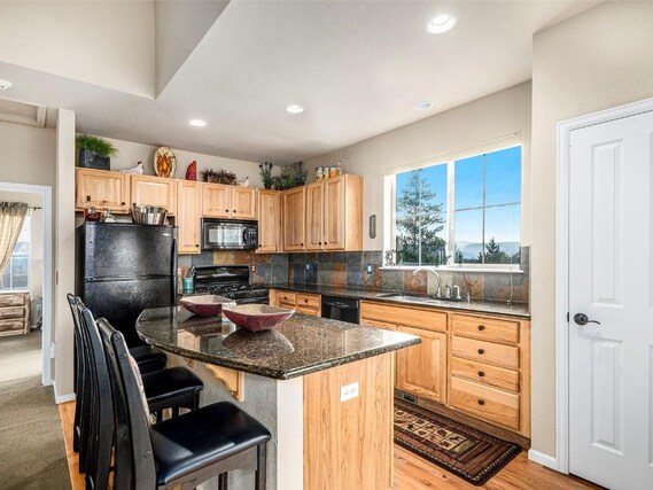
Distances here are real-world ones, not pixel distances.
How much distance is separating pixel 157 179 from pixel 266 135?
1339 millimetres

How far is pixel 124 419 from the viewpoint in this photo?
1460 millimetres

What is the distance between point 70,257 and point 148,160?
1.57 m

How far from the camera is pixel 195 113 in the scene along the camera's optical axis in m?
3.46

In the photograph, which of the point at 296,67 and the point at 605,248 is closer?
the point at 605,248

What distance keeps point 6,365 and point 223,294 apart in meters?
2.76

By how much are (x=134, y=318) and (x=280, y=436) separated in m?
2.60

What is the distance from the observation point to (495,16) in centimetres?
211

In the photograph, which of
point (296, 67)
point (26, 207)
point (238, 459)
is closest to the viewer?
point (238, 459)

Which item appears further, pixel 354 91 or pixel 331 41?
pixel 354 91

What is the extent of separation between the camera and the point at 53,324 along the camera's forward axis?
3844 millimetres

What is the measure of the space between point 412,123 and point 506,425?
2.85 metres

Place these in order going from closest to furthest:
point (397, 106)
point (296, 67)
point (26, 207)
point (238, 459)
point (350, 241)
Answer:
point (238, 459) < point (296, 67) < point (397, 106) < point (350, 241) < point (26, 207)

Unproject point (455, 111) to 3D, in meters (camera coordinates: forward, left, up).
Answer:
(3.47, -1.20, 1.25)

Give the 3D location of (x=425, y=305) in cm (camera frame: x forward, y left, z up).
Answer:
(308, -82, -51)

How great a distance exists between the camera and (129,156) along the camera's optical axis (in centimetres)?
436

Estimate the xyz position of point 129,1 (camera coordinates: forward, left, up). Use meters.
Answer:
(3.06, 1.65, 2.03)

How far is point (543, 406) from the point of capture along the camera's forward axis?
2307 millimetres

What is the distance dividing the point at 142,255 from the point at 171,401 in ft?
6.76

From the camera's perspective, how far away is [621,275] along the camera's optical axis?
202cm

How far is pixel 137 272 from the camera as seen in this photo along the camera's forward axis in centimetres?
349

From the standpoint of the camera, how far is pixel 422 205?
396cm

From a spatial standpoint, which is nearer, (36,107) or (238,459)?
(238,459)
